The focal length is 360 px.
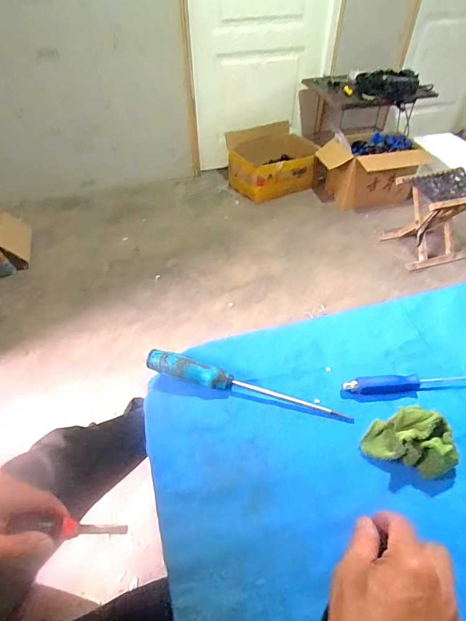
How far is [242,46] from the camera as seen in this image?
79.33 inches

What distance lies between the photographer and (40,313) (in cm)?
152.2

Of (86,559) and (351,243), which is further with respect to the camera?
(351,243)

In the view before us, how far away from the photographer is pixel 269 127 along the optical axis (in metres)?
2.13

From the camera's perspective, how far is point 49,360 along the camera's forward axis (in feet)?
4.31

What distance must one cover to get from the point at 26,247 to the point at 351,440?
5.329 ft

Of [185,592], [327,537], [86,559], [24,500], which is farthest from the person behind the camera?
[86,559]

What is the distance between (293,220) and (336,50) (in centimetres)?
95.6

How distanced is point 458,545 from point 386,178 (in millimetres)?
1770

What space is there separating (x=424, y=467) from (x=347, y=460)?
0.07m

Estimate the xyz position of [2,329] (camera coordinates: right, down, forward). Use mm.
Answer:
(-880, 75, 1387)

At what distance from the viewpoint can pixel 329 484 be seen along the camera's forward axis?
363 mm

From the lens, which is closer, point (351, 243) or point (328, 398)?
point (328, 398)

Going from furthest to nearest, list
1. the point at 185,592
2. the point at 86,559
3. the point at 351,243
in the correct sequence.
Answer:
the point at 351,243, the point at 86,559, the point at 185,592

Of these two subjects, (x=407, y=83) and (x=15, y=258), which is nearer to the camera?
(x=15, y=258)

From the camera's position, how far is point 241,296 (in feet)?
4.75

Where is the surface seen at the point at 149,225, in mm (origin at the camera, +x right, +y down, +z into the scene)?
(-391, -394, 1719)

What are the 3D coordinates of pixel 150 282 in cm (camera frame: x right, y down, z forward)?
(-34.8, -11.6, 154.1)

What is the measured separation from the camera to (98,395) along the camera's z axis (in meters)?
1.20

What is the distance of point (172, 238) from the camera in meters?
1.71

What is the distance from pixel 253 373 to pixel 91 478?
481mm

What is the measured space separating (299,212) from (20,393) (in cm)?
146.9

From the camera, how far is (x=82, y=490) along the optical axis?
2.289ft
